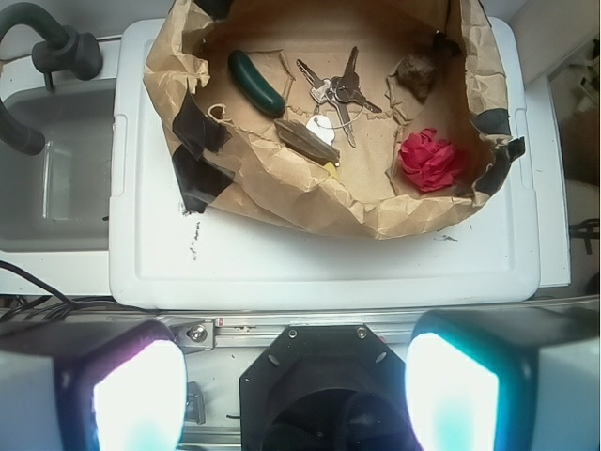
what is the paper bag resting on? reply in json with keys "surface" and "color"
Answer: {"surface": "plastic lid or board", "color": "white"}
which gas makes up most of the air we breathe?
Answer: nitrogen
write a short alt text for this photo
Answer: a cut-down brown paper bag holding keys and a few small objects, seen from above on a white surface.
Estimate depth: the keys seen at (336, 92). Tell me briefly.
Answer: 29.6 centimeters or so.
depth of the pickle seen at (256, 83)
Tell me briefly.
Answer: Close to 27.8 centimeters.
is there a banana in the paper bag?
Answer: no, there isn't
